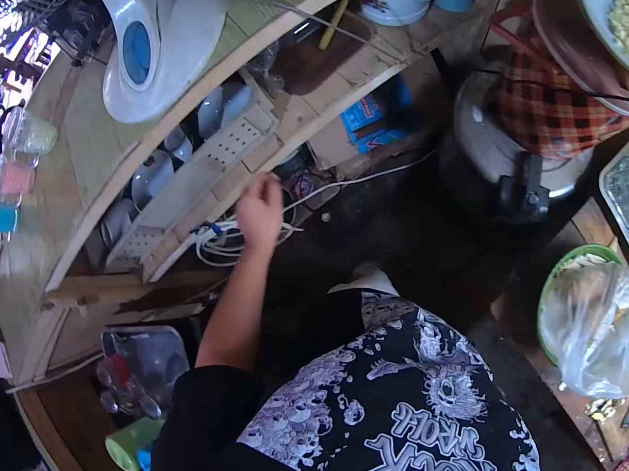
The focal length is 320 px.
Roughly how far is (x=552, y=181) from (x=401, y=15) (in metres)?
0.51

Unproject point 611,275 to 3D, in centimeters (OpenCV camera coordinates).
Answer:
(50.7, 7.6, 36.7)

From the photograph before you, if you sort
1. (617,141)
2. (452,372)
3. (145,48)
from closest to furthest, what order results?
(452,372) → (145,48) → (617,141)

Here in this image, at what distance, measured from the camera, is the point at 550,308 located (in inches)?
16.85

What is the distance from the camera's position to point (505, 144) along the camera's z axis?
56.5 cm

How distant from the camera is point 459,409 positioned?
0.23 meters

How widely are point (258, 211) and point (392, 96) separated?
2.381 ft

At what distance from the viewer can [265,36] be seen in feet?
1.24

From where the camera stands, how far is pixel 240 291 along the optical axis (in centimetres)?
44.6

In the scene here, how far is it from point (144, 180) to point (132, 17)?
1.586ft

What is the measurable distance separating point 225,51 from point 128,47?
0.546 feet

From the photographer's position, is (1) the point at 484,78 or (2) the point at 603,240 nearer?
(2) the point at 603,240

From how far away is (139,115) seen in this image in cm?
39.4

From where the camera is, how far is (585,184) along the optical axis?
52.3 centimetres

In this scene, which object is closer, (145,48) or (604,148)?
(145,48)

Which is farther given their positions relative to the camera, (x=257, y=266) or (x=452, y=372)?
(x=257, y=266)

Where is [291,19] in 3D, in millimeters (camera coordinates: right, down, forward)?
(-45, -302, 373)

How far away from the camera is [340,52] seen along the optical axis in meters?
0.66

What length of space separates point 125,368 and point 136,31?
32.08 inches

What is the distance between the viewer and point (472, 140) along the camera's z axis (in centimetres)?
59.3

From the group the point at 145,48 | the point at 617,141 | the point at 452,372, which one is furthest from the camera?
the point at 617,141

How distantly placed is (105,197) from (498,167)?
0.74m

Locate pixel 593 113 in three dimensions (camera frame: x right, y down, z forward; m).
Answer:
(0.396, -0.181, 0.301)
